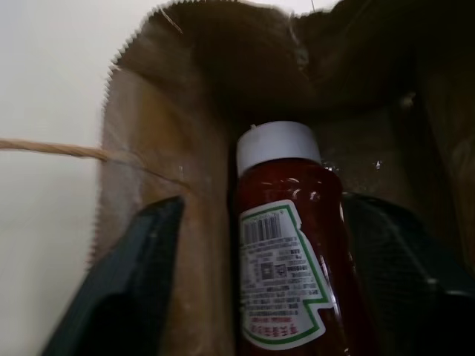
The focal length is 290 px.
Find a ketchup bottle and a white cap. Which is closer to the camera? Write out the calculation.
Ketchup bottle: pixel (302, 305), depth ≈ 11.0 cm
White cap: pixel (276, 140), depth ≈ 14.1 cm
Compare the depths: 11.0 < 14.1
Closer: ketchup bottle
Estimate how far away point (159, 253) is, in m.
0.070
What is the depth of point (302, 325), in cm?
10.8
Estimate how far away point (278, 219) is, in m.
0.125
